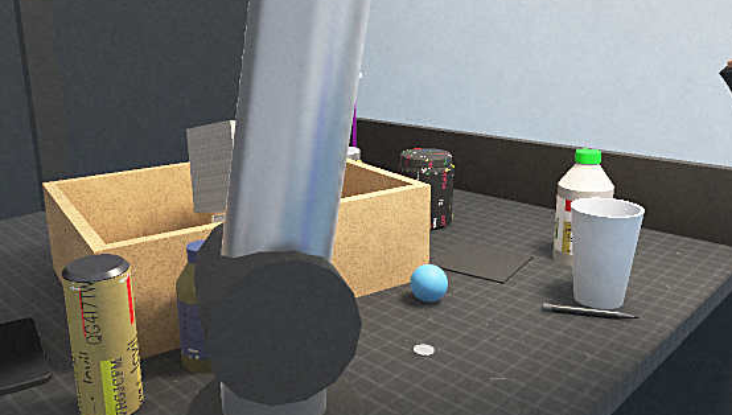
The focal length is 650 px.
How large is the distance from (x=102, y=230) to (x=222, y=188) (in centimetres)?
25.4

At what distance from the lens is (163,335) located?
640 mm

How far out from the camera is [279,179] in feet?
1.37

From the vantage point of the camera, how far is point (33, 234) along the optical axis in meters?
0.98

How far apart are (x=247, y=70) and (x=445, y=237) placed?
607 millimetres

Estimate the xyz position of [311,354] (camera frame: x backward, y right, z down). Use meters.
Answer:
(-0.438, -0.037, 0.099)

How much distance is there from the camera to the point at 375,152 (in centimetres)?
136.8

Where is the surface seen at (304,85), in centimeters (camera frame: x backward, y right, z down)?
(-40.2, -3.8, -7.6)

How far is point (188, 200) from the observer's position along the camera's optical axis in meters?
0.92

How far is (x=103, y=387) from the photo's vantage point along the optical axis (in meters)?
0.52

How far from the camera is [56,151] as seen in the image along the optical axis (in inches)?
79.50

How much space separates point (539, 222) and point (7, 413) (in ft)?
2.55

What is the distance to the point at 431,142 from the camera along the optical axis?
4.155 feet

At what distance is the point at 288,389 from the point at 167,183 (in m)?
0.54

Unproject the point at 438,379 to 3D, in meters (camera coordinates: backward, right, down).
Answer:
(-0.608, 0.065, 0.157)

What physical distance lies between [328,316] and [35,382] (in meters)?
0.33

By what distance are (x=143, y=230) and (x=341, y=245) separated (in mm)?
324

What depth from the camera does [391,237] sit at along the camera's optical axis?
783 mm
